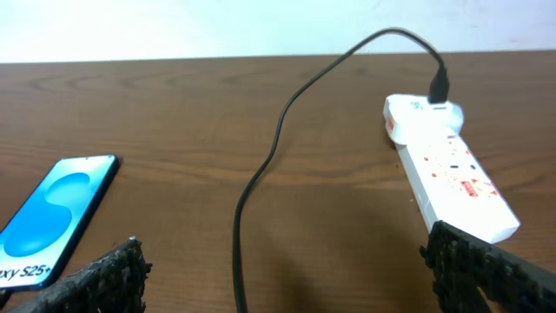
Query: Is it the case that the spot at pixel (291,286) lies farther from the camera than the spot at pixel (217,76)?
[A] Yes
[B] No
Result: [B] No
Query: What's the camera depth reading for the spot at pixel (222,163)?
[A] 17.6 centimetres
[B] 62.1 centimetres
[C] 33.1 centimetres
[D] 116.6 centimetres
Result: [C] 33.1 centimetres
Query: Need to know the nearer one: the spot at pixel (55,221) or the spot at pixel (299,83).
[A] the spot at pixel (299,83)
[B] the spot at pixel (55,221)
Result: [B] the spot at pixel (55,221)
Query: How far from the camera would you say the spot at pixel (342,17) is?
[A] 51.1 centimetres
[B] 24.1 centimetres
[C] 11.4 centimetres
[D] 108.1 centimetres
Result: [A] 51.1 centimetres
